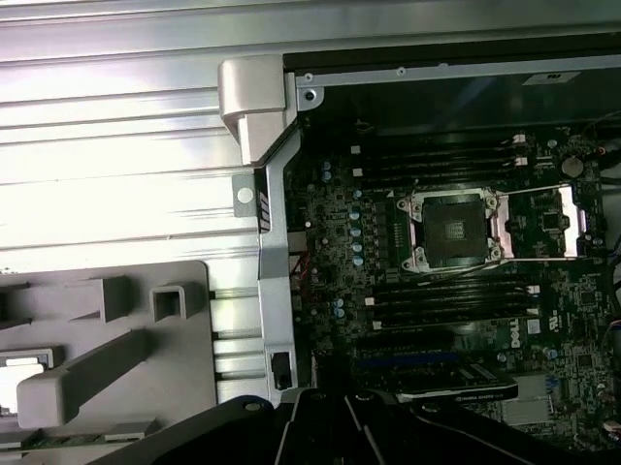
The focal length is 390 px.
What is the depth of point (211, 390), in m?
0.366
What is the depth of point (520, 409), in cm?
34.9
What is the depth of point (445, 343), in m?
0.354
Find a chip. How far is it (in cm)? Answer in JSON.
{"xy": [453, 220], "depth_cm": 35.2}
